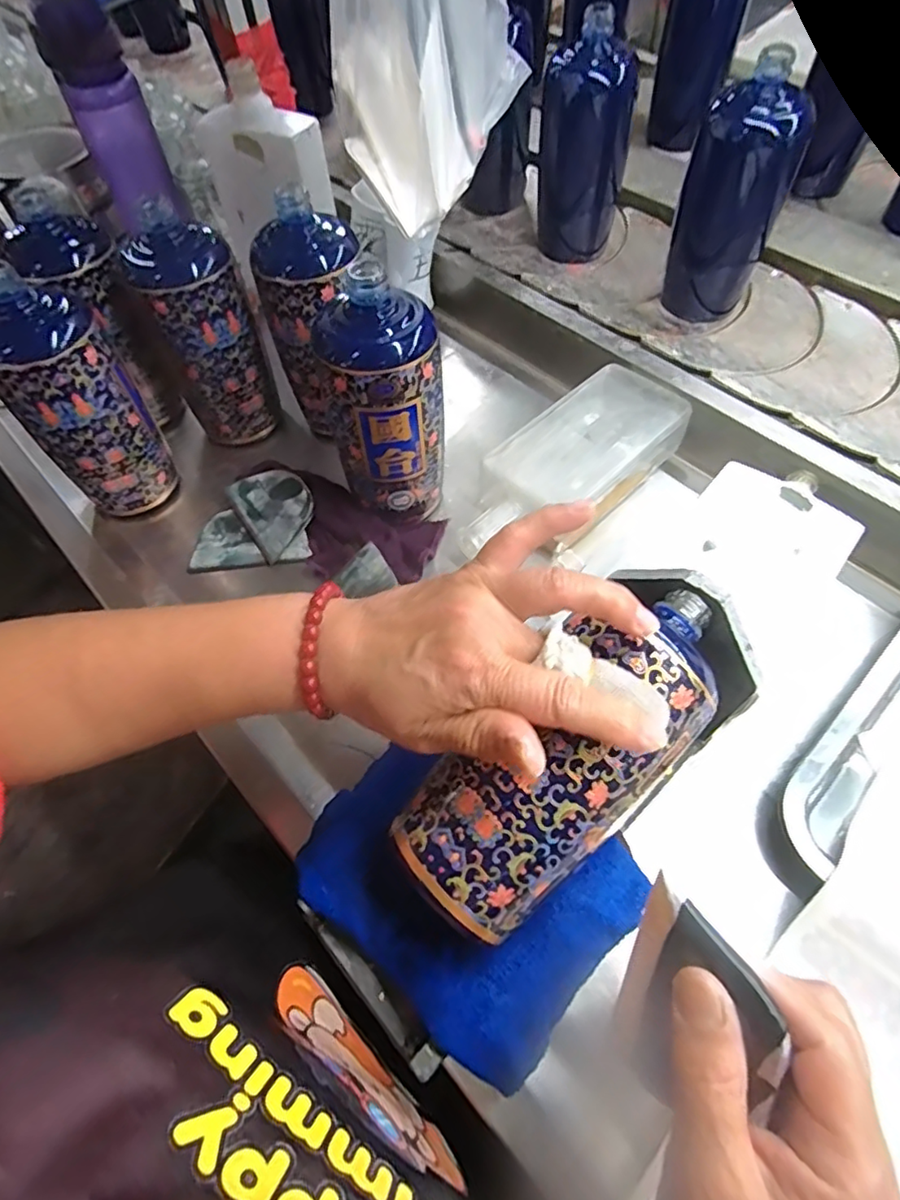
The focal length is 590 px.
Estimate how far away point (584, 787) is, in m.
0.248
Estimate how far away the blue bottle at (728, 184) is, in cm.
51.3
